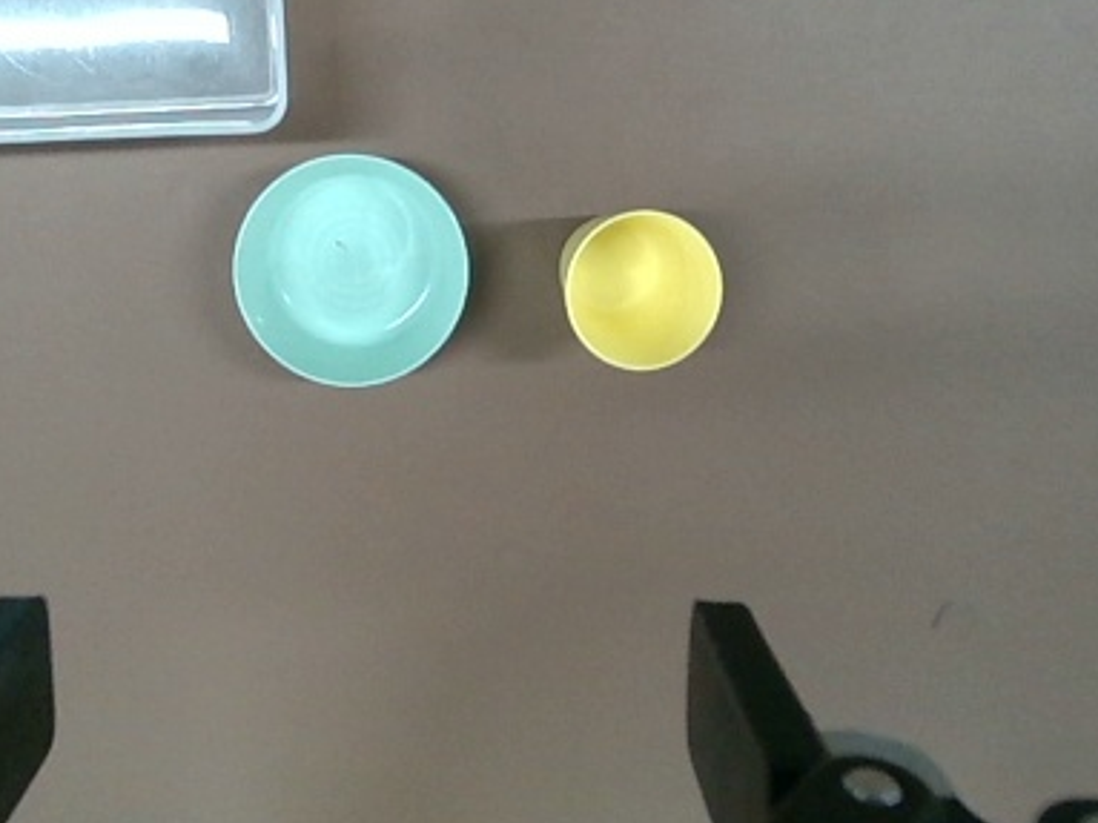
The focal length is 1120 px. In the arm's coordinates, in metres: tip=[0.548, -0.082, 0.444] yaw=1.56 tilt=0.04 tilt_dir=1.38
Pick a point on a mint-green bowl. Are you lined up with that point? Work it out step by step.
Mint-green bowl: at (351, 270)
Where the gripper would land: (390, 287)
Error right in the picture ≈ -0.021 m
Error up in the picture ≈ 0.010 m
Picture right, in the arm's axes = (cos(yaw), sin(yaw)) = (cos(1.56), sin(1.56)) = (0.011, 1.000)
Picture up, in the arm's axes = (-sin(yaw), cos(yaw)) = (-1.000, 0.011)
Move = error right × picture right + error up × picture up = -0.021 × (0.011, 1.000) + 0.010 × (-1.000, 0.011) = (-0.010, -0.021) m
Goal = tip + move = (0.548, -0.082) + (-0.010, -0.021) = (0.538, -0.103) m
Length of the move = √((-0.010)² + (-0.021)²) = 0.023 m
Lined up (within 0.02 m)? 0.023 ≥ 0.02, so no
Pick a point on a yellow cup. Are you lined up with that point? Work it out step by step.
Yellow cup: at (643, 288)
Where the gripper would land: (390, 287)
Error right in the picture ≈ 0.130 m
Error up in the picture ≈ 0.001 m
Picture right, in the arm's axes = (cos(yaw), sin(yaw)) = (cos(1.56), sin(1.56)) = (0.011, 1.000)
Picture up, in the arm's axes = (-sin(yaw), cos(yaw)) = (-1.000, 0.011)
Move = error right × picture right + error up × picture up = 0.130 × (0.011, 1.000) + 0.001 × (-1.000, 0.011) = (0.000, 0.130) m
Goal = tip + move = (0.548, -0.082) + (0.000, 0.130) = (0.548, 0.048) m
Length of the move = √(0.000² + 0.130²) = 0.130 m
Lined up (within 0.02 m)? 0.130 ≥ 0.02, so no
